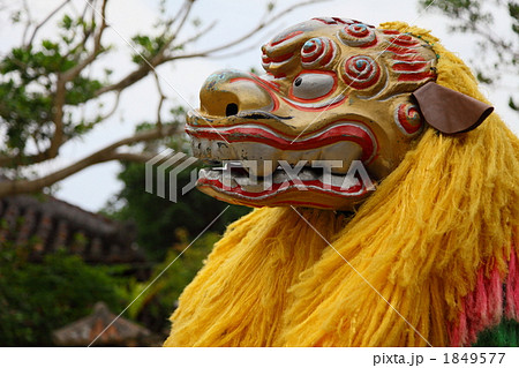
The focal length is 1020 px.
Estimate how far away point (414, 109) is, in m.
1.894
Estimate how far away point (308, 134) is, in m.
1.881
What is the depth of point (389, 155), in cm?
190.0
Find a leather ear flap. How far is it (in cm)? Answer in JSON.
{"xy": [450, 109], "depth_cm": 185.0}
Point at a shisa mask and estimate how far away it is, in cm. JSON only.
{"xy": [317, 115], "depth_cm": 188.8}
